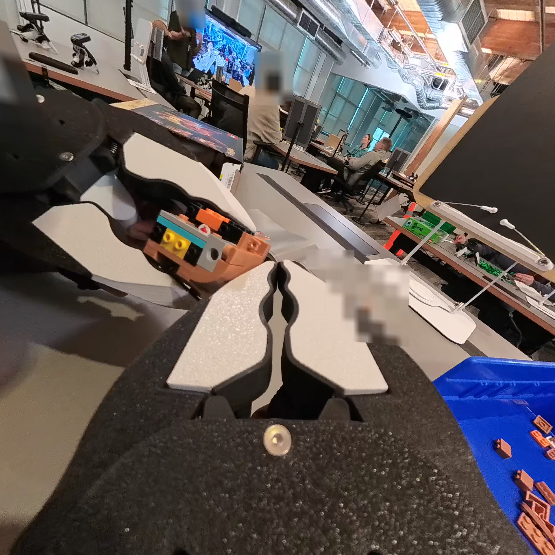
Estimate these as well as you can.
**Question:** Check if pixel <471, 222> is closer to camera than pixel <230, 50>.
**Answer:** yes

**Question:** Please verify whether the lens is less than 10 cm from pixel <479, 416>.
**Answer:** no

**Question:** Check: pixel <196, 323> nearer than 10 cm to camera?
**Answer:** yes

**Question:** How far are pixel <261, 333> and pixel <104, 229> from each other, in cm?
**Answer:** 10.5 cm

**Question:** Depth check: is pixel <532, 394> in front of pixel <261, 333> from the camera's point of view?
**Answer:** no

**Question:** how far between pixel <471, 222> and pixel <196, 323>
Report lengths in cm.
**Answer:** 53.7 cm

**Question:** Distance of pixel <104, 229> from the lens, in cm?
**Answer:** 12.3 cm

